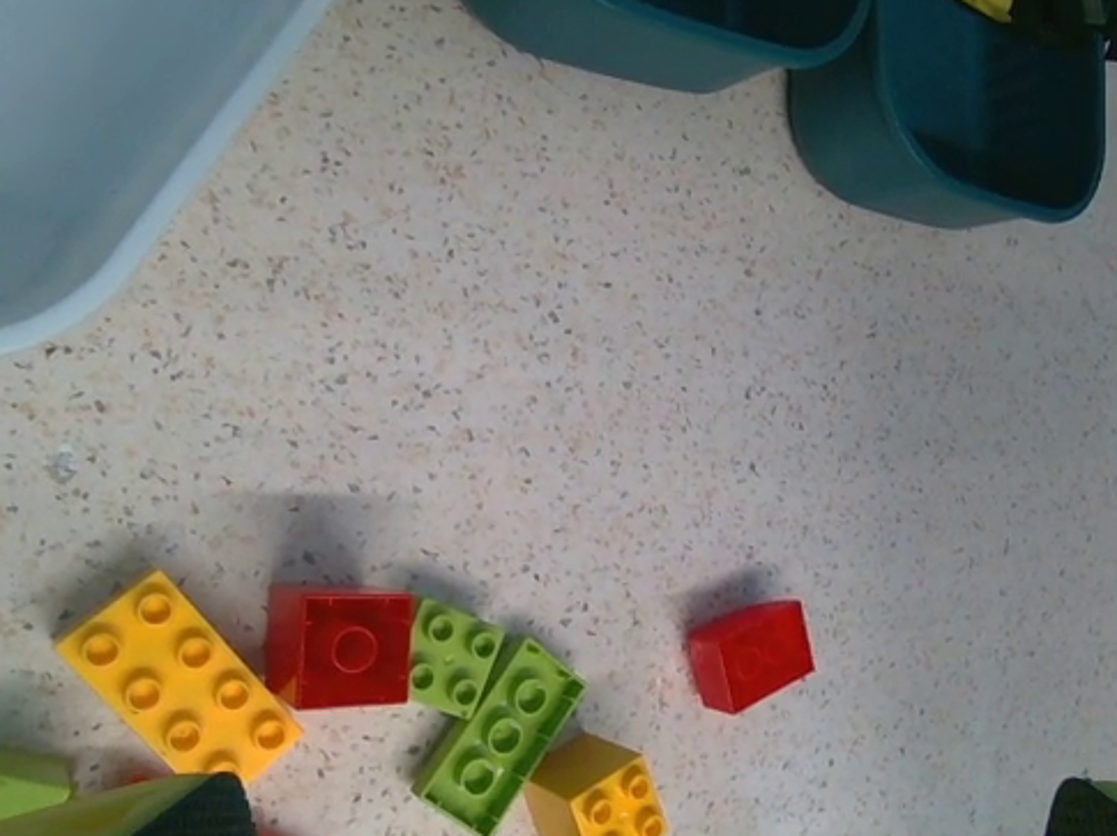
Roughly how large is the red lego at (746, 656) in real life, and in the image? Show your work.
Actual size ≈ 5.1 cm
Endpoints: (693, 678), (806, 633)
Apparent size = sqrt((806 - 693)^2 + (678 - 633)^2) = 122 px
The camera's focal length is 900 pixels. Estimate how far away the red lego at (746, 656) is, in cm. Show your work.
Distance = focal length * actual size / apparent size = 900 * 5.1 / 122 = 37.6 cm
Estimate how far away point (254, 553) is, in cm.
27.3
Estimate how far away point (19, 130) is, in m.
0.238
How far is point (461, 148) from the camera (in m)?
0.313
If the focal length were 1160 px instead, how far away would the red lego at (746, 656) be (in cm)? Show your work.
Distance = focal length * actual size / apparent size = 1160 * 5.1 / 122 = 48.5 cm
